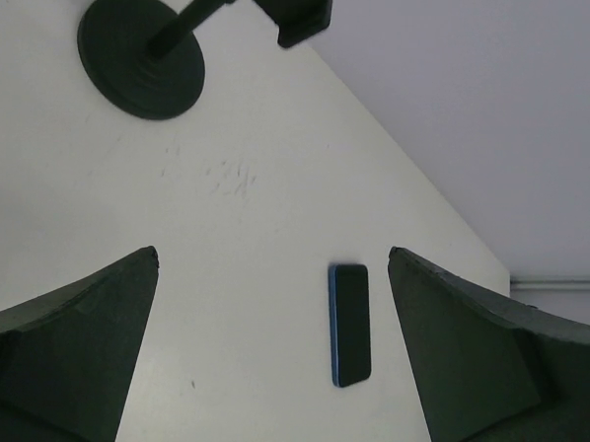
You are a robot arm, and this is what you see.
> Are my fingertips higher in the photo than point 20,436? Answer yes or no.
Yes
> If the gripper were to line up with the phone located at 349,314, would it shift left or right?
Right
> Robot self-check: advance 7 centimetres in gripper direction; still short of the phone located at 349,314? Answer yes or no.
Yes
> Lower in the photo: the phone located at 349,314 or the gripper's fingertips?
The phone located at 349,314
